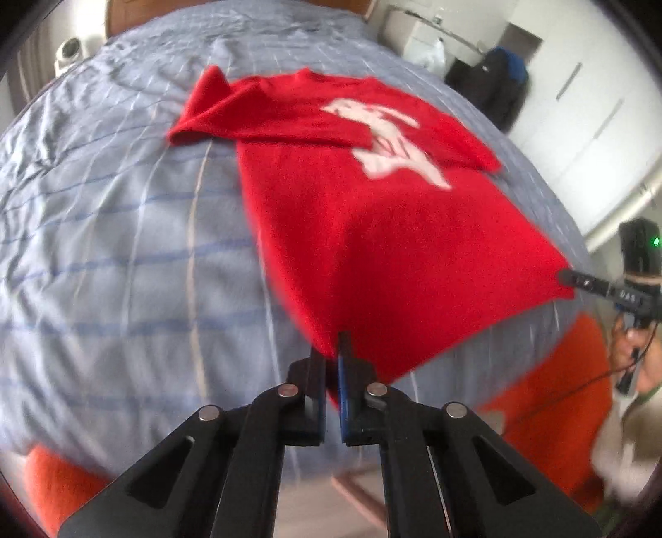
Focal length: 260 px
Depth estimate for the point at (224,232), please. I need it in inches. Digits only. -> 6.6
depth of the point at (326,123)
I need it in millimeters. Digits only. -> 260
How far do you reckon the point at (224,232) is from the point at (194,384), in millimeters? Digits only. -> 104
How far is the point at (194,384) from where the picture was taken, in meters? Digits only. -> 0.130
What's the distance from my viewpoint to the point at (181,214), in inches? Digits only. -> 6.5
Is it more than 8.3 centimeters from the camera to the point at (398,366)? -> Yes
